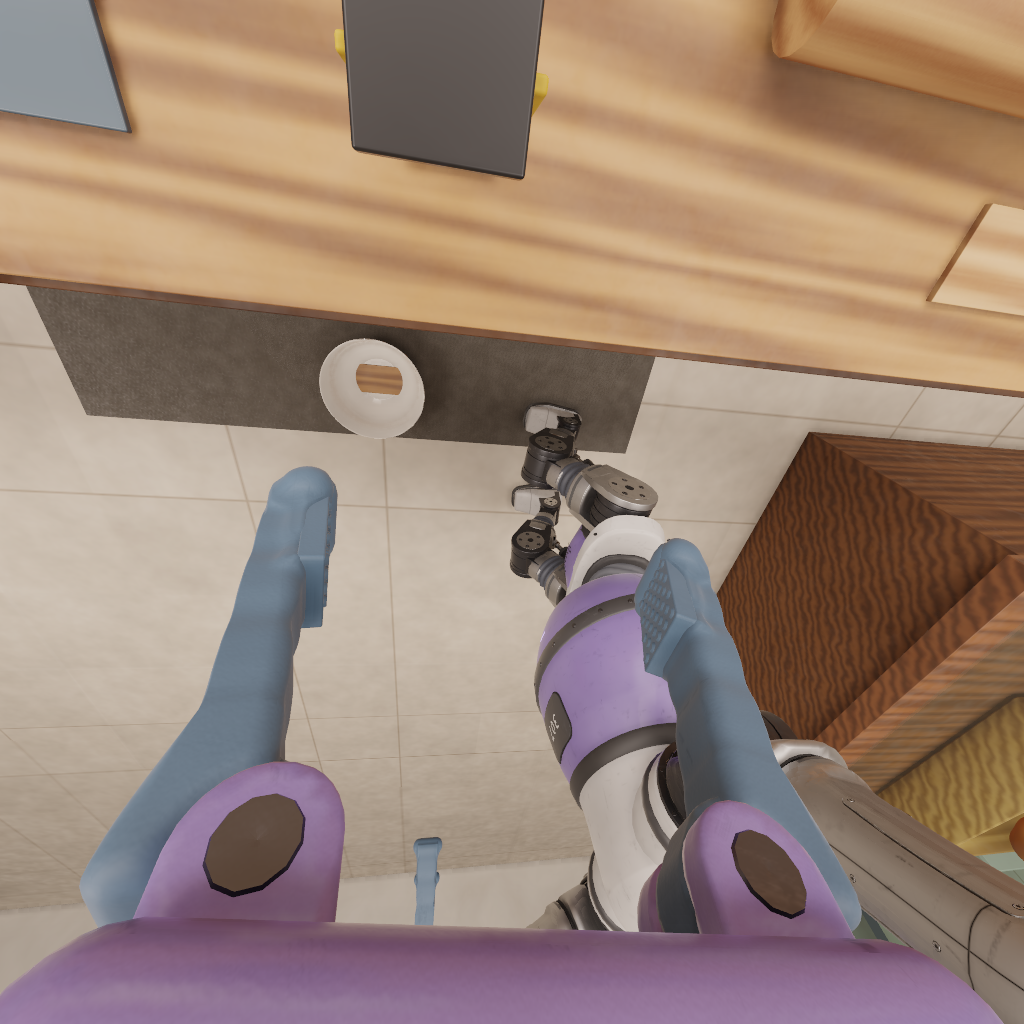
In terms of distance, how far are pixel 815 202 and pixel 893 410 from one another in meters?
1.685

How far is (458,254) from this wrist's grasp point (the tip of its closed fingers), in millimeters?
371

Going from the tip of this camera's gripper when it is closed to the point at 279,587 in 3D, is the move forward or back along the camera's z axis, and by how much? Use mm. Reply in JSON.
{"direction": "back", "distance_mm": 54}

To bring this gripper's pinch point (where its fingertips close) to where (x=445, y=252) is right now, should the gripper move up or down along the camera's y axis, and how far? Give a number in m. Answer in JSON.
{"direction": "up", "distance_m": 0.260}

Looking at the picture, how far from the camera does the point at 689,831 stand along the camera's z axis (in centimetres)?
6.1

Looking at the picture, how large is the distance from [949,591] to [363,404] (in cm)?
180.7

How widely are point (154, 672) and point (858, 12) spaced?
285.4cm

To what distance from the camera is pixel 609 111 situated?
35.0cm

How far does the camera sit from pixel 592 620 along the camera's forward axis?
2.273 ft

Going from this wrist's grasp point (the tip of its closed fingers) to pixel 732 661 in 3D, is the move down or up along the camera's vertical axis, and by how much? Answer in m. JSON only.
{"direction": "down", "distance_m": 0.025}

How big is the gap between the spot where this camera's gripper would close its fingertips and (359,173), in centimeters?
39.6

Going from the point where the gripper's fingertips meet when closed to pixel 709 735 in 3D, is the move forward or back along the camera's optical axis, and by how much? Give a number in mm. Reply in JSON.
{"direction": "back", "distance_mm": 56}

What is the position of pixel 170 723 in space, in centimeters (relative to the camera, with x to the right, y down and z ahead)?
(-187.0, 115.8, 224.6)

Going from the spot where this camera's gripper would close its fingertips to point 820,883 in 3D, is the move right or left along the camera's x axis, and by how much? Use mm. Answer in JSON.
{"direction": "right", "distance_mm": 46}

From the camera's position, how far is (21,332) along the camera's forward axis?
3.779ft

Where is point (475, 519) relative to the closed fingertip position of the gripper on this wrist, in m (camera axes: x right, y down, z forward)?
(-0.146, 0.021, 1.548)

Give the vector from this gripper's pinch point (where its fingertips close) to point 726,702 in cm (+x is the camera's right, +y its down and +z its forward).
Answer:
(4.8, 2.9, -5.2)

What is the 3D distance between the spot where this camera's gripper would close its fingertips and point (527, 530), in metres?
1.234

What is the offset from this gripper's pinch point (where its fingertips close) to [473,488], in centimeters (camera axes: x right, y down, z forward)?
(-14.6, -10.1, 146.2)

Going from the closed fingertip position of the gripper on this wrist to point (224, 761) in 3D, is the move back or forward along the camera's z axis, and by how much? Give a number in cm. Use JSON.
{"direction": "back", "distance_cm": 8.3}
